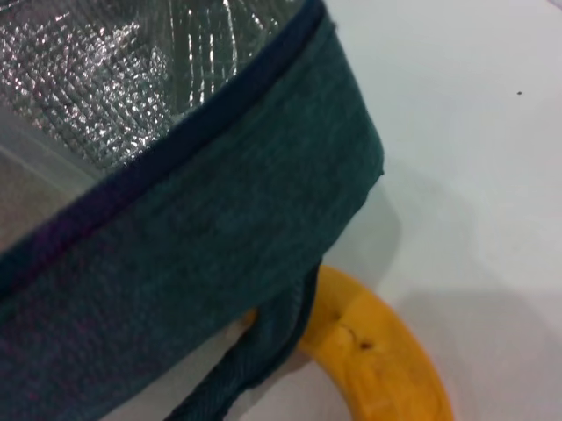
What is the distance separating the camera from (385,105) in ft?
0.946

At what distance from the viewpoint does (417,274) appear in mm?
238

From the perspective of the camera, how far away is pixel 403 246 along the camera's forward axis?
0.245 m

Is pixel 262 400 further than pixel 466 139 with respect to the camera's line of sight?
No

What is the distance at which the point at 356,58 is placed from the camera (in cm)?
30.7

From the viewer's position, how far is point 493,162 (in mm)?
266

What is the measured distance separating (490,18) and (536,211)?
0.436 feet

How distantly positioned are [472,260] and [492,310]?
0.077 feet

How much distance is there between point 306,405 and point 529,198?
14.3 centimetres

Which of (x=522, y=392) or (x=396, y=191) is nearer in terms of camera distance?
(x=522, y=392)

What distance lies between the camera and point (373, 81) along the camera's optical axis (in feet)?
0.977

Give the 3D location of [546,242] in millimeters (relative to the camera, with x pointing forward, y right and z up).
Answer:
(243, 118, -14)

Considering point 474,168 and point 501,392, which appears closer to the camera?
point 501,392

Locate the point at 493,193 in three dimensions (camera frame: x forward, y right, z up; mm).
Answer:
(257, 100, 9)

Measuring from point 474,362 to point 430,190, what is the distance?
8.3 centimetres

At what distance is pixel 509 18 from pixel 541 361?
0.670ft

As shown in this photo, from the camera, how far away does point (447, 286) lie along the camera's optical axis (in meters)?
0.234

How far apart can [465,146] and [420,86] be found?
4.6 centimetres

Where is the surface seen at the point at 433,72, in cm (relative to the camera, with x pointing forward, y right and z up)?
(29.9, 8.2, 7.8)

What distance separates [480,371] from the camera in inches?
8.50

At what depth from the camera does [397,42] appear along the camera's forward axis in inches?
12.28
